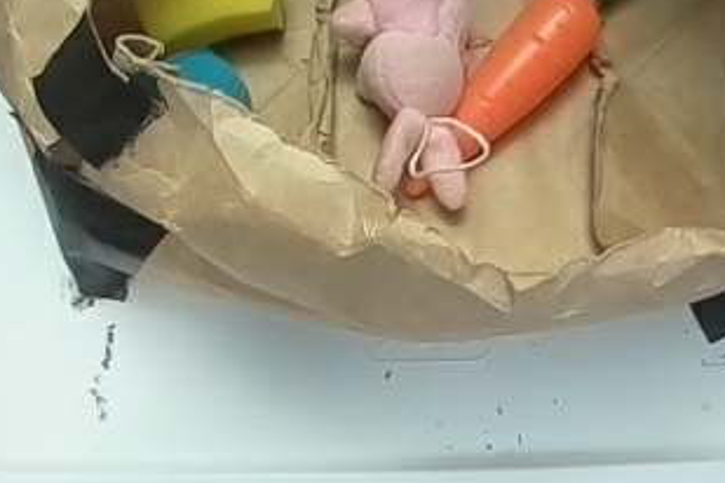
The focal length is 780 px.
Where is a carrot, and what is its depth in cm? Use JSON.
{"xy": [547, 41], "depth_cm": 27.5}
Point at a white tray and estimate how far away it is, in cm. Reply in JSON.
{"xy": [163, 416], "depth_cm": 28.9}
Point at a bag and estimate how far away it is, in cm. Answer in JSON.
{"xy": [716, 146], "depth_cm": 29.0}
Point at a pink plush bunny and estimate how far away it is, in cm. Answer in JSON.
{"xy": [407, 15], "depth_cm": 26.4}
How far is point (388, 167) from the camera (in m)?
0.270
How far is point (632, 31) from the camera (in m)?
0.293
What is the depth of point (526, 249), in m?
0.287
